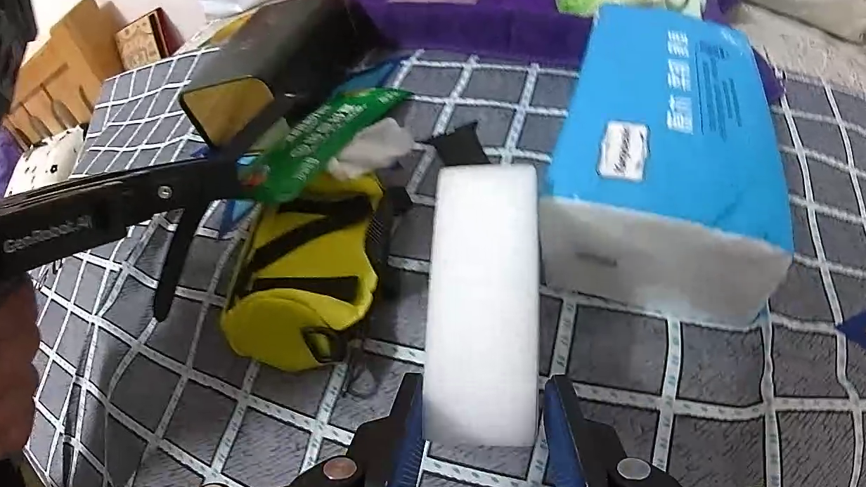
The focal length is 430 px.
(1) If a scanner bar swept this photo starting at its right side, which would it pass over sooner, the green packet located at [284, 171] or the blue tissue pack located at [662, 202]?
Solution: The blue tissue pack
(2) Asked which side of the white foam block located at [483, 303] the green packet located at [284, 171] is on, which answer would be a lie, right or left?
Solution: Right
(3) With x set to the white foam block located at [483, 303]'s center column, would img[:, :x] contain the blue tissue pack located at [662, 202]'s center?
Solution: No
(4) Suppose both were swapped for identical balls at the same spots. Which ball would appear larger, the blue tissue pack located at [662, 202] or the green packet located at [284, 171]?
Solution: The blue tissue pack
